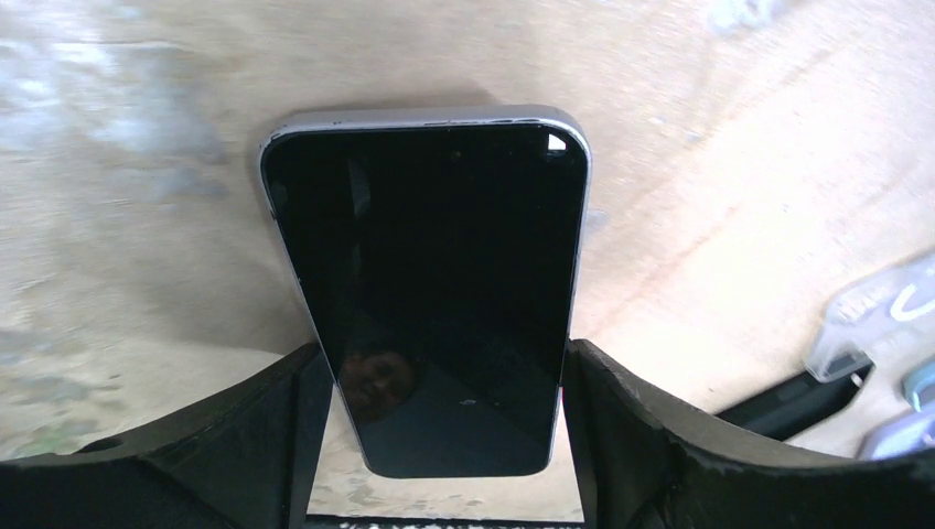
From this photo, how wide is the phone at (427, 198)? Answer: Roughly 6.9cm.
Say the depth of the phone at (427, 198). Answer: Estimated at 10.5cm.
